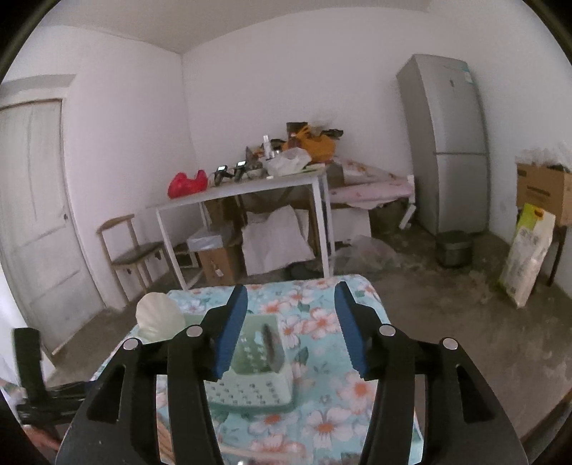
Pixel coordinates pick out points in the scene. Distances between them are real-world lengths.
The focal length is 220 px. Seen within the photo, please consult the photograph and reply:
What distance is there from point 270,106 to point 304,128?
630mm

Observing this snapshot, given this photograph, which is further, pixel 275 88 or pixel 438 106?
pixel 275 88

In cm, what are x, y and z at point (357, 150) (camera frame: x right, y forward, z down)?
(66.4, 199.8, -85.5)

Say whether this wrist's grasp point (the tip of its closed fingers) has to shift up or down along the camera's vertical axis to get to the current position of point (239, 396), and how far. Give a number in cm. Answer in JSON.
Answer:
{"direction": "down", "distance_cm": 16.5}

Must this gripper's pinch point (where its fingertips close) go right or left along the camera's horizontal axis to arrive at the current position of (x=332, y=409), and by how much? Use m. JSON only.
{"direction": "right", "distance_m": 0.050}

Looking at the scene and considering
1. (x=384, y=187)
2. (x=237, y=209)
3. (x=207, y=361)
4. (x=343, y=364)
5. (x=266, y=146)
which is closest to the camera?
(x=207, y=361)

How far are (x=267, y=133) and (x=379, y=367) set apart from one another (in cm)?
236.9

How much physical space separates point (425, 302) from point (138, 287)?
2108mm

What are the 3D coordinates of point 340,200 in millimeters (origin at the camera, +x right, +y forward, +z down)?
(426, 1837, -305)

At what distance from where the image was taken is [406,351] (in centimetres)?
6.3

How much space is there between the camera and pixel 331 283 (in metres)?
0.47

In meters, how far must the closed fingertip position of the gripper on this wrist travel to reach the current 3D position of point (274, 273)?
1.51

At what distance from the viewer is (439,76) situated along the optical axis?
109.6 centimetres

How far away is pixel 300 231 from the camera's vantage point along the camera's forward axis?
1.69 meters

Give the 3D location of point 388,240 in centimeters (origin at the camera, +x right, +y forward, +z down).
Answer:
(84.7, 177.1, 3.5)

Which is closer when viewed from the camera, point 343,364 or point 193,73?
point 343,364

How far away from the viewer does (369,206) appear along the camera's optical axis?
1772 mm

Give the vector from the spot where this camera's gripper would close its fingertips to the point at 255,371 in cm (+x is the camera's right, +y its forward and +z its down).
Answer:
(-3.8, 6.5, 10.3)

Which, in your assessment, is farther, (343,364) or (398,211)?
(398,211)

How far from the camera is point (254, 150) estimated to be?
194.0cm

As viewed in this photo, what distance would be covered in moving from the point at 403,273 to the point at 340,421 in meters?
1.28

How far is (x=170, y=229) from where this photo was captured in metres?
2.00

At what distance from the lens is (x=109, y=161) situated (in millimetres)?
1367

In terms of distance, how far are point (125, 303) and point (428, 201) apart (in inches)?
108.91

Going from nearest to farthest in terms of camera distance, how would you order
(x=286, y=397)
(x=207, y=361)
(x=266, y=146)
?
(x=207, y=361) < (x=286, y=397) < (x=266, y=146)

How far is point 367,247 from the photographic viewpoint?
4.532 feet

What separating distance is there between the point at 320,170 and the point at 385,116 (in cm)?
138.2
